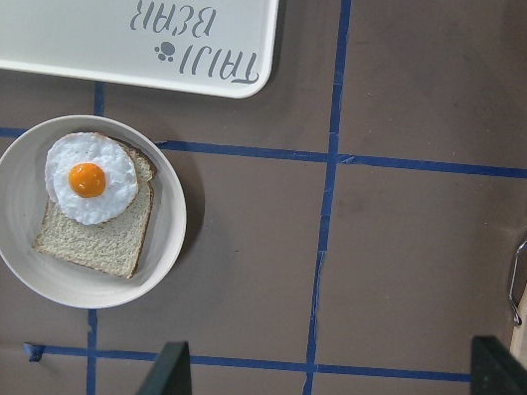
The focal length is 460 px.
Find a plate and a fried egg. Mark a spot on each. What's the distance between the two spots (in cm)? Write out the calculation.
Plate: at (16, 202), depth: about 47.7 cm
Fried egg: at (88, 171), depth: about 45.0 cm
Gap across the image: about 9.3 cm
Depth gap = 47.7 - 45.0 = 2.7 cm
Total distance = sqrt(gap across the image^2 + depth gap^2) = sqrt(9.3^2 + 2.7^2) = 9.7 cm
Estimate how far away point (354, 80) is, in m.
0.48
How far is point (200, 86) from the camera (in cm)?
47.1
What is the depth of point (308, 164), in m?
0.49
